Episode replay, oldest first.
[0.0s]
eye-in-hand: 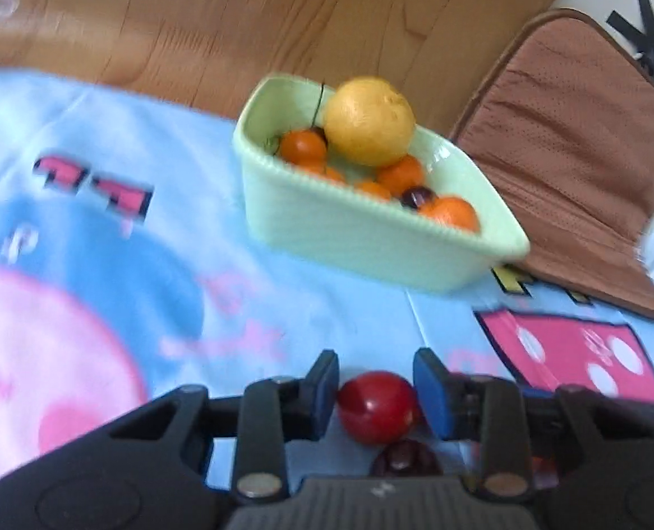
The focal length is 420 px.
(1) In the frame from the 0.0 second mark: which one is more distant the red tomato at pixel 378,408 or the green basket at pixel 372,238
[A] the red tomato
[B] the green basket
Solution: B
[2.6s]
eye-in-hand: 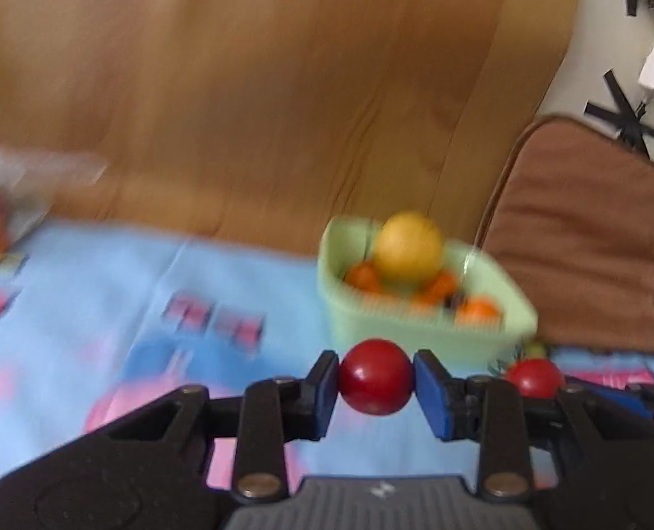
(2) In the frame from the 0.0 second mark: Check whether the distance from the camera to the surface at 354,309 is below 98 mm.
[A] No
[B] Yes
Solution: A
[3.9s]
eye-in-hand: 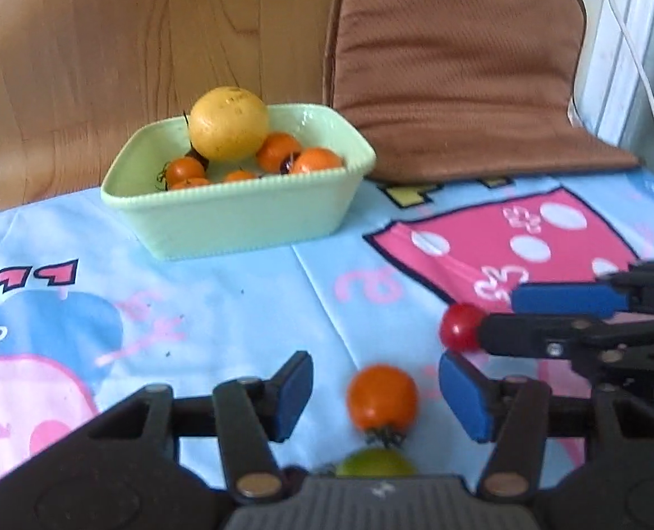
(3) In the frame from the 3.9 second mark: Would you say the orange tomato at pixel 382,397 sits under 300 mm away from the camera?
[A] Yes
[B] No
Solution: A
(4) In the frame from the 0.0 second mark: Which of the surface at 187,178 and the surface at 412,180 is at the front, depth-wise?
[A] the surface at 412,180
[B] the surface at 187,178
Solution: B
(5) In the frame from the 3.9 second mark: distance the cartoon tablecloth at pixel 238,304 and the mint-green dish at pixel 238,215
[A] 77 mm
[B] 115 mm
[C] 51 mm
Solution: C
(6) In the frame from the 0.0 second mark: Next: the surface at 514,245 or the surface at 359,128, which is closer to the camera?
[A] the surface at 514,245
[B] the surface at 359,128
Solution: A
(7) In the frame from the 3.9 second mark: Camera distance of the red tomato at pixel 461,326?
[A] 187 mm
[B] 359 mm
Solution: A
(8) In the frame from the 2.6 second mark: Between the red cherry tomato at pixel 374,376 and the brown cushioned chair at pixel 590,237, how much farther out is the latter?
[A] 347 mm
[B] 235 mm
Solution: A
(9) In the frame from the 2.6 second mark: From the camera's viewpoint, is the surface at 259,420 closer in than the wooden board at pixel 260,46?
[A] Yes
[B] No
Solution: A
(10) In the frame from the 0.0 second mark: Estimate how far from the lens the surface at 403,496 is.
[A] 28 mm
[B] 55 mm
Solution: B
